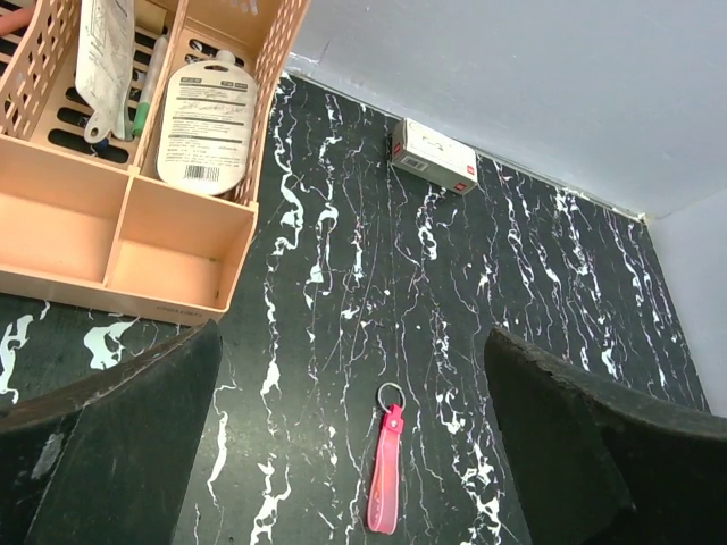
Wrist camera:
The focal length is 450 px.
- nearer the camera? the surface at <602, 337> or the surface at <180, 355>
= surface at <180, 355>
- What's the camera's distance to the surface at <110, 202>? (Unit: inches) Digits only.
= 12.0
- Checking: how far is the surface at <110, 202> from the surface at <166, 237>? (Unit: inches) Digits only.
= 1.9
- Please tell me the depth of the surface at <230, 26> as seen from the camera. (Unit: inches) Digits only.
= 18.2
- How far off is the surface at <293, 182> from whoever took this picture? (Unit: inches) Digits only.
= 18.1
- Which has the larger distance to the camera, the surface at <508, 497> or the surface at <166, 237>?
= surface at <508, 497>
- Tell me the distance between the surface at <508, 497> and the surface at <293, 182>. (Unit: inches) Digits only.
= 15.0
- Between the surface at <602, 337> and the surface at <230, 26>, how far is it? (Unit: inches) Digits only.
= 24.2
